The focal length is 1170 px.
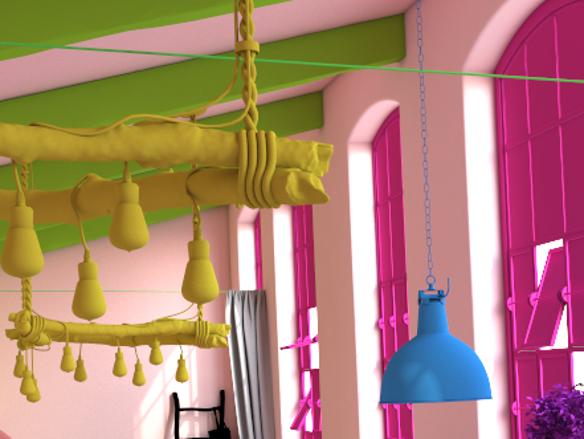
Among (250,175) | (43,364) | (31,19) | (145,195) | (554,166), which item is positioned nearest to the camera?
(250,175)

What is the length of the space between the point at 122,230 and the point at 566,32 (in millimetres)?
3474

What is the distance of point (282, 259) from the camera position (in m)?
11.4

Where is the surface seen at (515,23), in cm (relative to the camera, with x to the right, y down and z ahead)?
(120, -105, 634)

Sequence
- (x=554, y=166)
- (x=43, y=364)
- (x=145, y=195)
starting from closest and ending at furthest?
(x=145, y=195) < (x=554, y=166) < (x=43, y=364)

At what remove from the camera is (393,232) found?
851 centimetres

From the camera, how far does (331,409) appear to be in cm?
935

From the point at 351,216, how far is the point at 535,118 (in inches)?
111

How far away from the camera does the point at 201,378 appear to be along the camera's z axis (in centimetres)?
1326

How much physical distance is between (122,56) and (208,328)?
2531mm

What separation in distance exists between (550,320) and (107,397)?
7961mm

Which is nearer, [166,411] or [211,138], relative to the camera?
[211,138]

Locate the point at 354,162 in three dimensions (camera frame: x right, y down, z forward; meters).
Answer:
(0.47, -0.43, 8.91)

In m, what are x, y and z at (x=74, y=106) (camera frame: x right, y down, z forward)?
(-1.24, -0.64, 7.06)

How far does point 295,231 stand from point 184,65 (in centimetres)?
429

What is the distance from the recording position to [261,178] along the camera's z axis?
3122mm

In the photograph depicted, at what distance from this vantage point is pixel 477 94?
263 inches

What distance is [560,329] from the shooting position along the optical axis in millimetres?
14578

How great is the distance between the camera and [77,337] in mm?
9300

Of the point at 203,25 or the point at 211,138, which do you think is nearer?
the point at 211,138

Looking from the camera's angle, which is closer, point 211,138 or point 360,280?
point 211,138

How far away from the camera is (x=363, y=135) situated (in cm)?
887

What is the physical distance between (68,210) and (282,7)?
127 inches
